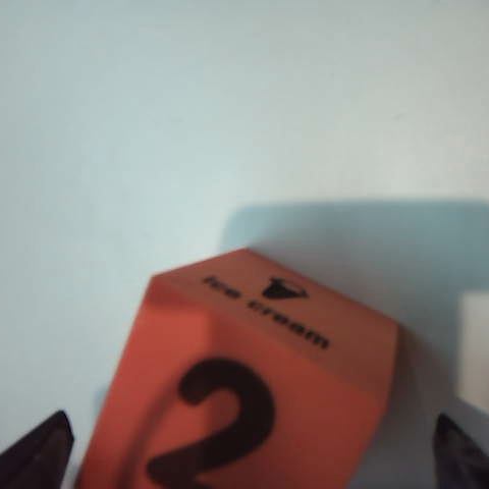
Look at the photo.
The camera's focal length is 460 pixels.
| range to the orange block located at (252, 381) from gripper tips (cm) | 1.6 |
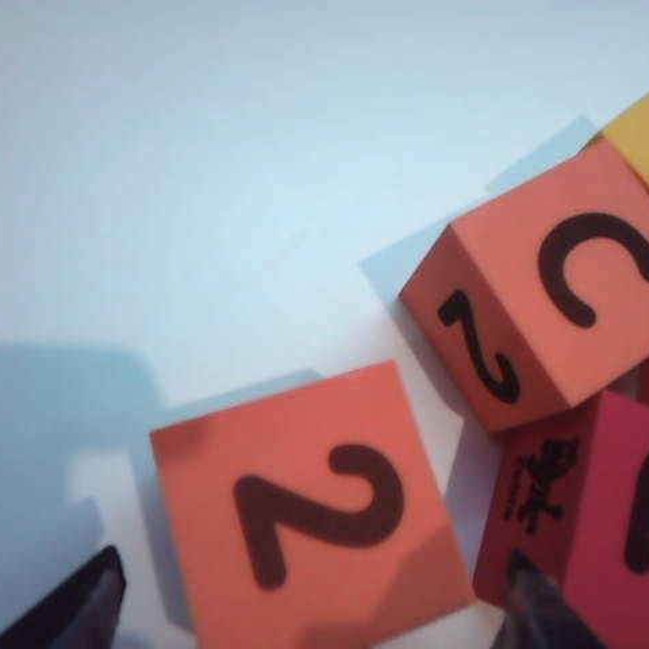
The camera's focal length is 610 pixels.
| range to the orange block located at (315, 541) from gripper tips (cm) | 2.0 |
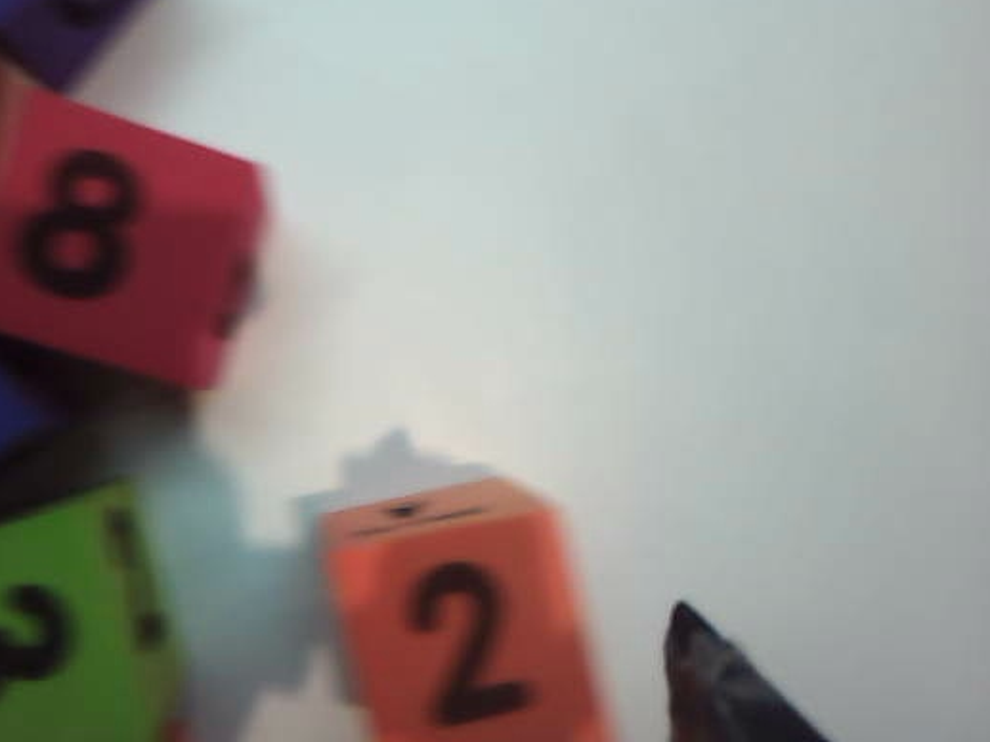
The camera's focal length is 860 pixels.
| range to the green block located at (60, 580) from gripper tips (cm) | 9.4 |
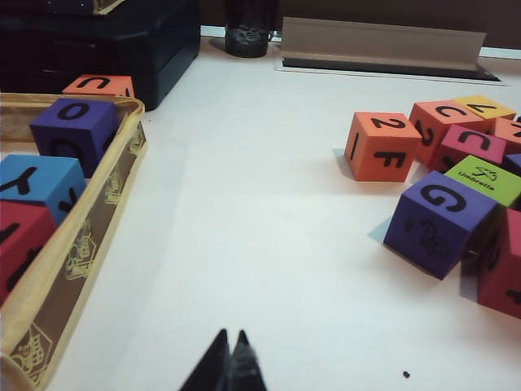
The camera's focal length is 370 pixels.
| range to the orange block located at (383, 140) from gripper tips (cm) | 28.2 |
